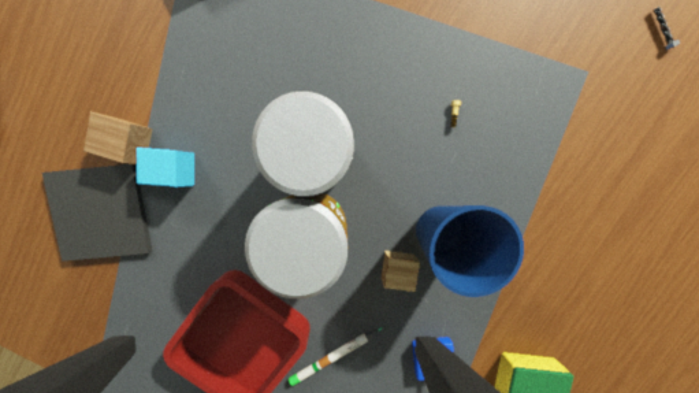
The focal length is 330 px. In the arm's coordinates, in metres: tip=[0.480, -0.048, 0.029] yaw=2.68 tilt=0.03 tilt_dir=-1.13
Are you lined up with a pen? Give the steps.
Pen: pixel (333, 356)
Where the gripper would land: (309, 261)
Gap right in the image ≈ 0.015 m
Gap up in the image ≈ -0.133 m
Image right, in the arm's axes = (cos(yaw), sin(yaw)) = (cos(2.68), sin(2.68)) = (-0.895, 0.445)
Image up, in the arm's axes = (-sin(yaw), cos(yaw)) = (-0.445, -0.895)
Move = gap right * image right + gap up * image up = 0.015 * (-0.895, 0.445) + (-0.133) * (-0.445, -0.895) = (0.046, 0.126) m
New position = tip + move = (0.480, -0.048) + (0.046, 0.126) = (0.526, 0.078) m
Length of the move = sqrt(0.046^2 + 0.126^2) = 0.134 m
Lined up (within 0.02 m)? 0.134 >= 0.02, so no
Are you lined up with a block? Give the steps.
Block: pixel (400, 271)
Where the gripper would land: (309, 261)
Gap right in the image ≈ 0.079 m
Gap up in the image ≈ -0.031 m
Image right, in the arm's axes = (cos(yaw), sin(yaw)) = (cos(2.68), sin(2.68)) = (-0.895, 0.445)
Image up, in the arm's axes = (-sin(yaw), cos(yaw)) = (-0.445, -0.895)
Move = gap right * image right + gap up * image up = 0.079 * (-0.895, 0.445) + (-0.031) * (-0.445, -0.895) = (-0.057, 0.063) m
New position = tip + move = (0.480, -0.048) + (-0.057, 0.063) = (0.423, 0.015) m
Length of the move = sqrt((-0.057)^2 + 0.063^2) = 0.085 m
Lined up (within 0.02 m)? 0.085 >= 0.02, so no
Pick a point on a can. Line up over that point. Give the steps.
Can: pixel (298, 245)
Where the gripper would land: (309, 261)
Gap right in the image ≈ -0.008 m
Gap up in the image ≈ 0.011 m
Image right, in the arm's axes = (cos(yaw), sin(yaw)) = (cos(2.68), sin(2.68)) = (-0.895, 0.445)
Image up, in the arm's axes = (-sin(yaw), cos(yaw)) = (-0.445, -0.895)
Move = gap right * image right + gap up * image up = -0.008 * (-0.895, 0.445) + 0.011 * (-0.445, -0.895) = (0.002, -0.013) m
New position = tip + move = (0.480, -0.048) + (0.002, -0.013) = (0.482, -0.061) m
Length of the move = sqrt(0.002^2 + (-0.013)^2) = 0.013 m
Lined up before the move (within 0.02 m)? 0.013 < 0.02, so yes
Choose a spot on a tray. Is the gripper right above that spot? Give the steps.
Tray: pixel (238, 343)
Where the gripper would land: (309, 261)
Gap right in the image ≈ -0.089 m
Gap up in the image ≈ -0.122 m
Image right, in the arm's axes = (cos(yaw), sin(yaw)) = (cos(2.68), sin(2.68)) = (-0.895, 0.445)
Image up, in the arm's axes = (-sin(yaw), cos(yaw)) = (-0.445, -0.895)
Move = gap right * image right + gap up * image up = -0.089 * (-0.895, 0.445) + (-0.122) * (-0.445, -0.895) = (0.134, 0.070) m
New position = tip + move = (0.480, -0.048) + (0.134, 0.070) = (0.614, 0.022) m
Length of the move = sqrt(0.134^2 + 0.070^2) = 0.151 m
Lined up (within 0.02 m)? 0.151 >= 0.02, so no
